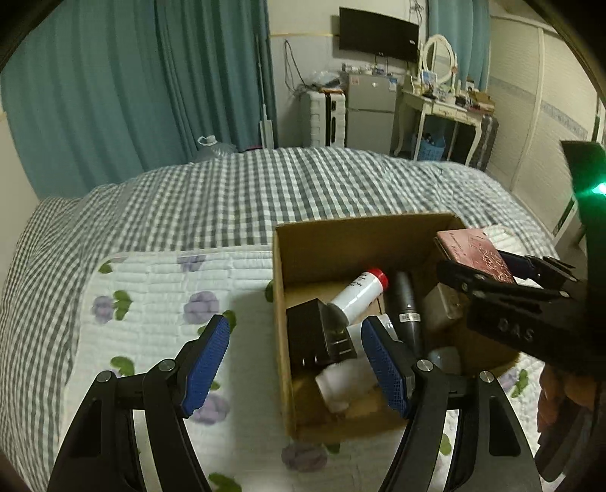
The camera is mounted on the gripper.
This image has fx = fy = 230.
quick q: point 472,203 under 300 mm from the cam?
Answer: no
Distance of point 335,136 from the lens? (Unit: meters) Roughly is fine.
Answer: 1.58 m
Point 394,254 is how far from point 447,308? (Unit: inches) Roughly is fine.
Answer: 4 in
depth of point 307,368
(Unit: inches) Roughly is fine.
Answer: 8 in
